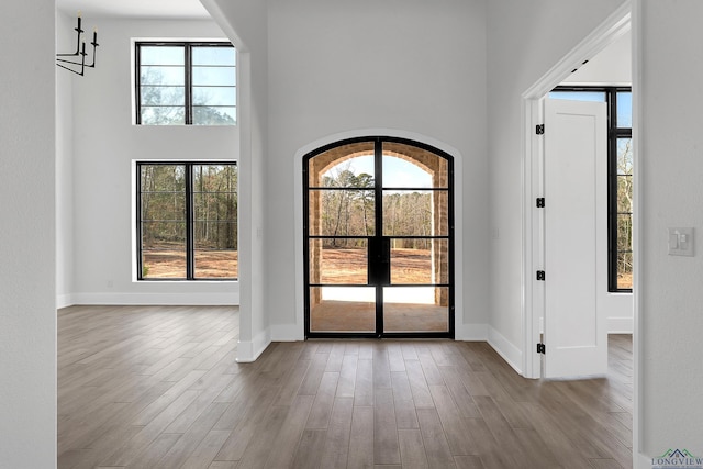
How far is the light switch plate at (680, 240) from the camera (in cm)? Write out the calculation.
Opposite edges: (680, 227), (680, 256)
Real span ≈ 12.2 cm
Span in pixels = 256 - 227 = 29 px
Focal length ≈ 480 px
Distance = focal length * real span / span in pixels = 480 * 12.2 / 29 = 201.9 cm
